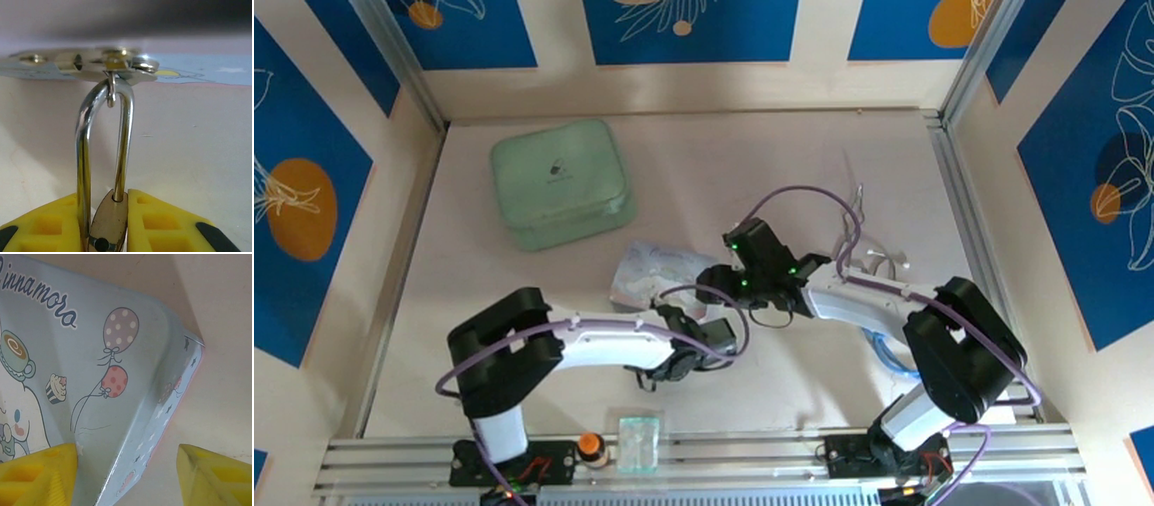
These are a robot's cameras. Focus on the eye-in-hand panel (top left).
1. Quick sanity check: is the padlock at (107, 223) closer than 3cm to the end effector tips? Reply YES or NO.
YES
